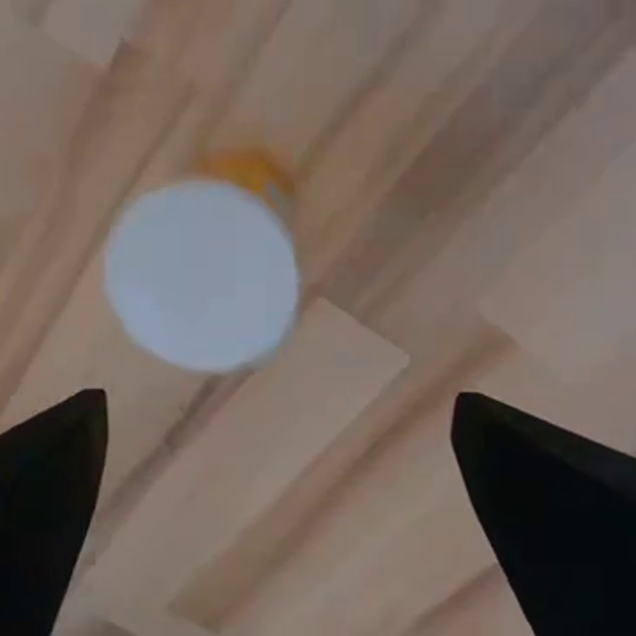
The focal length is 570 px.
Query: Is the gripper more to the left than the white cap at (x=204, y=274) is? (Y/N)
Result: N
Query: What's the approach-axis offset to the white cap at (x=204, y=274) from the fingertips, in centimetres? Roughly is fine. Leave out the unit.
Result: 2
